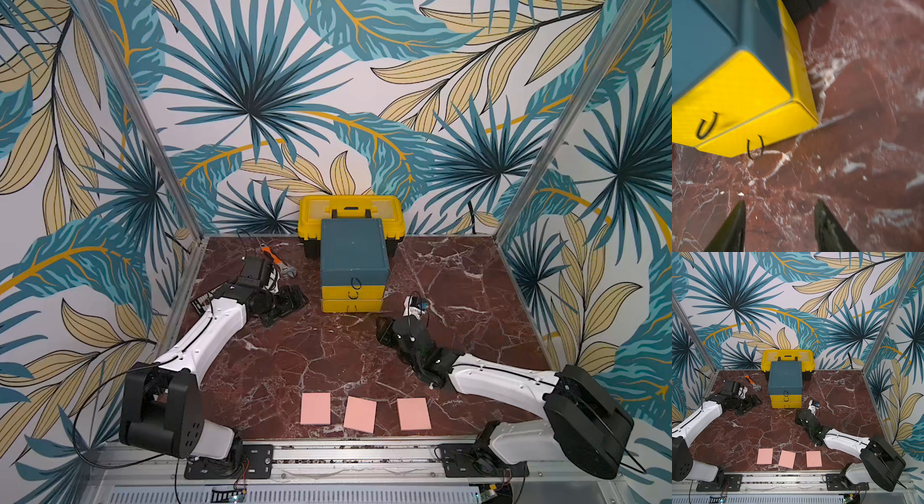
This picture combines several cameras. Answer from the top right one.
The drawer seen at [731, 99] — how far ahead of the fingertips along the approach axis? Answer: 7.8 centimeters
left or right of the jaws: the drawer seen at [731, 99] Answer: Left
